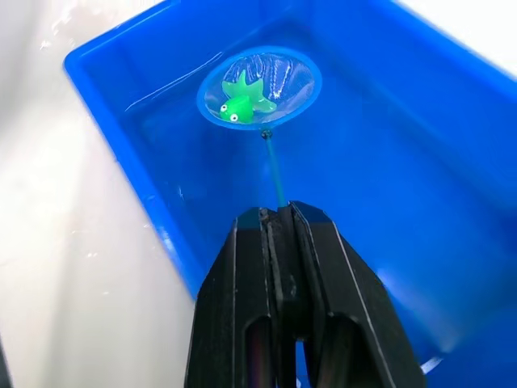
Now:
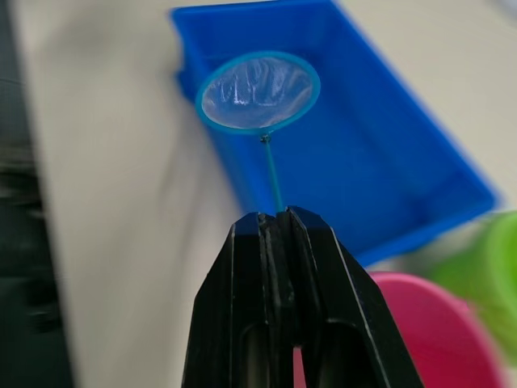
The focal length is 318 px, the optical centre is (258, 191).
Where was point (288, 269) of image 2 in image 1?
on the gripper
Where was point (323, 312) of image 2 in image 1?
on the gripper
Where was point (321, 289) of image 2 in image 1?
on the gripper
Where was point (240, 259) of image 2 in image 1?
on the gripper
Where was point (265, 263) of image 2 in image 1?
on the gripper
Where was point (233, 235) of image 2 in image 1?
on the gripper
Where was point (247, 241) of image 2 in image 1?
on the gripper
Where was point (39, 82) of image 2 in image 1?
out of view
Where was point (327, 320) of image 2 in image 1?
on the gripper
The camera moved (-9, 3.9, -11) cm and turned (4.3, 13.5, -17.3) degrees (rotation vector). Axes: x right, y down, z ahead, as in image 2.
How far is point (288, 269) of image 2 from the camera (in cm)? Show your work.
Same point in image 1: it moves with the camera, so can't triangulate
Depth ≈ 6.8 cm
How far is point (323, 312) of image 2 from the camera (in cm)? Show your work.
Same point in image 1: it moves with the camera, so can't triangulate
Depth ≈ 5.7 cm
